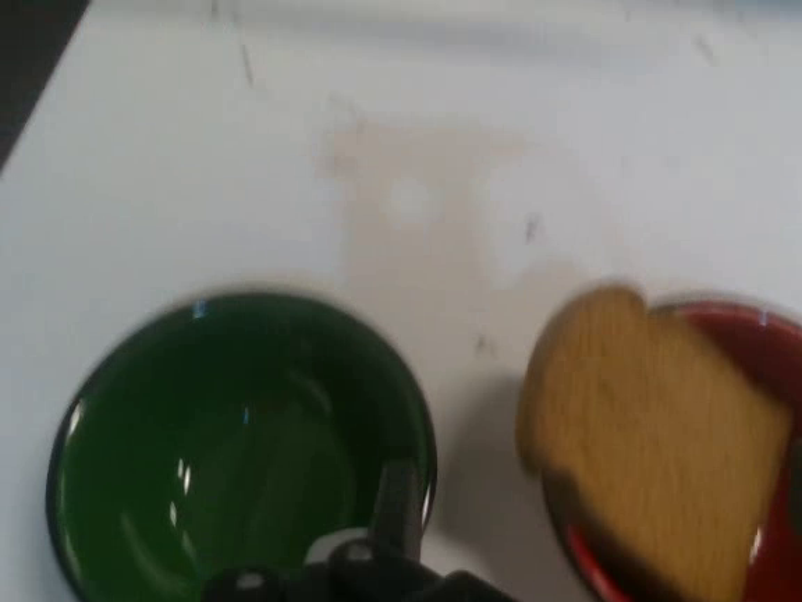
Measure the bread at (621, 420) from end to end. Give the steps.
Physical span ≈ 12.5 cm
Endpoints: (536, 345), (753, 537)
Span in pixels = √((753 - 536)² + (537 - 345)²) = 290 px
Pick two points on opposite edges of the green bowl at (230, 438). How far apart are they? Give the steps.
Physical span ≈ 15.7 cm
Endpoints: (56, 555), (396, 353)
Span in pixels = √((396 - 56)² + (555 - 353)²) = 395 px
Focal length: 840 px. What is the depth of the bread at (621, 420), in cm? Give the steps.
Depth = focal length · physical span / span in pixels = 840 · 12.5 / 290 = 36.2 cm
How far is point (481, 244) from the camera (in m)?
0.456
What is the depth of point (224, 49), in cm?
50.2
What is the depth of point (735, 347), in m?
0.385
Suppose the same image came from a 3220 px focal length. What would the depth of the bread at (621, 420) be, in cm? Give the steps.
Depth = focal length · physical span / span in pixels = 3220 · 12.5 / 290 = 138.8 cm
